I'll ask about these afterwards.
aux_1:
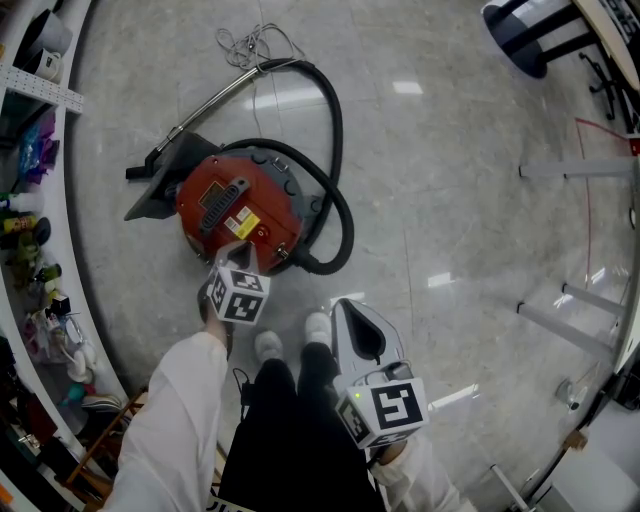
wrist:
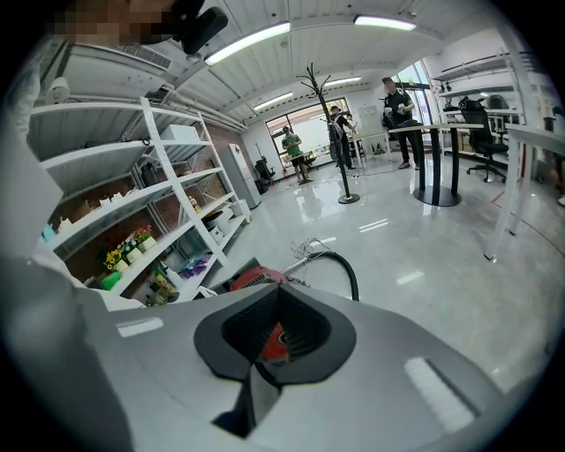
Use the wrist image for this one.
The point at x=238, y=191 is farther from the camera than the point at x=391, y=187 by 1.32 m.
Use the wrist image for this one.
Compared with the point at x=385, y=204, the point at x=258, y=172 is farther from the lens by 3.81 m.
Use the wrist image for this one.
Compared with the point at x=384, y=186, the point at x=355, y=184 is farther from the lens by 0.47 m.
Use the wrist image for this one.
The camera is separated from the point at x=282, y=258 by 1.12 m.
